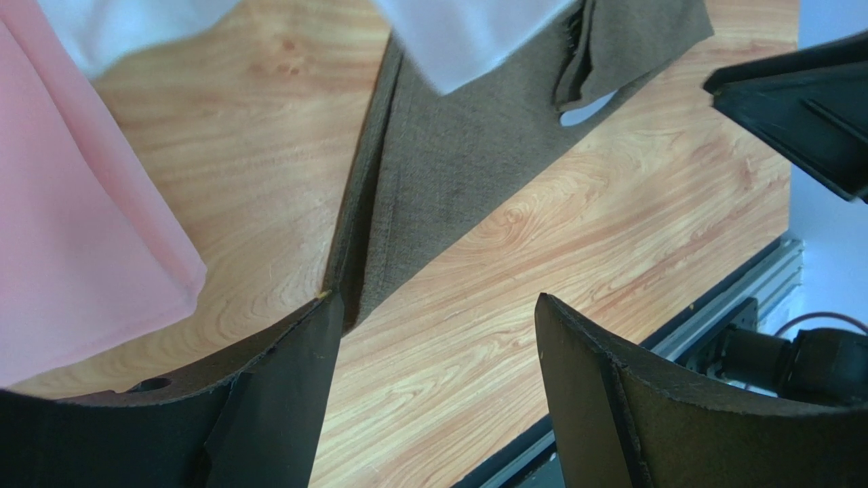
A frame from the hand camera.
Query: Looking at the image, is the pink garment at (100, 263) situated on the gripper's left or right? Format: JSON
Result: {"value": "left"}
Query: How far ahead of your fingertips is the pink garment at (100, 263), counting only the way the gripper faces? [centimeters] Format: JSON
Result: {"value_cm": 0.5}
